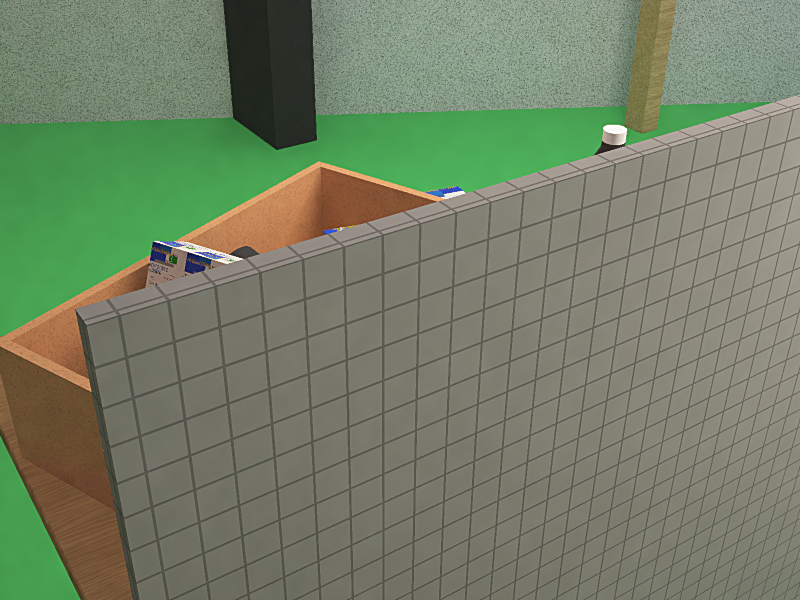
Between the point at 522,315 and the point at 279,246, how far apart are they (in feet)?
2.584

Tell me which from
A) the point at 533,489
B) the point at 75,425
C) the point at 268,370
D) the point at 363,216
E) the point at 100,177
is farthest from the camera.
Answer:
the point at 100,177

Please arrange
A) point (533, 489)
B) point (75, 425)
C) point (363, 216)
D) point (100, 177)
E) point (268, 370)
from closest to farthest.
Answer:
1. point (268, 370)
2. point (533, 489)
3. point (75, 425)
4. point (363, 216)
5. point (100, 177)

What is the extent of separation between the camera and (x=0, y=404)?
128.8cm

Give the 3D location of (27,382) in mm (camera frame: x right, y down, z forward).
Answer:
(-418, 92, 1106)

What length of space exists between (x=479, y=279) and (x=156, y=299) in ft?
0.802

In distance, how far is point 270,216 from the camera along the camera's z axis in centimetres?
145.1

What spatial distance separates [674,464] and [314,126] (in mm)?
3510

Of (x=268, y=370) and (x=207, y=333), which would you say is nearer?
(x=207, y=333)

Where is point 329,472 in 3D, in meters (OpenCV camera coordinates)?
(-0.051, 0.126, 0.718)

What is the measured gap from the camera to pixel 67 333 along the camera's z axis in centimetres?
118.4

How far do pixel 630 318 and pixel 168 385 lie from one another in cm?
41.7

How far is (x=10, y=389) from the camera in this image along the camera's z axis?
113.7 cm

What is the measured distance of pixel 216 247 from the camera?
53.87 inches

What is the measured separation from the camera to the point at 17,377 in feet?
3.656

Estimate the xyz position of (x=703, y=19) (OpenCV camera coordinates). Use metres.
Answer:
(1.403, -1.297, 4.563)

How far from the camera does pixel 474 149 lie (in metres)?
4.300

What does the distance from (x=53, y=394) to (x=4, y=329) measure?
217.6cm

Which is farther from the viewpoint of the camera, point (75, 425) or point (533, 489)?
point (75, 425)

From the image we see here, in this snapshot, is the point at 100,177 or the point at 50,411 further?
the point at 100,177

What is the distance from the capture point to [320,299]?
2.094 feet

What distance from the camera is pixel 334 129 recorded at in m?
4.478

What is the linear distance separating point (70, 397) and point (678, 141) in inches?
26.90
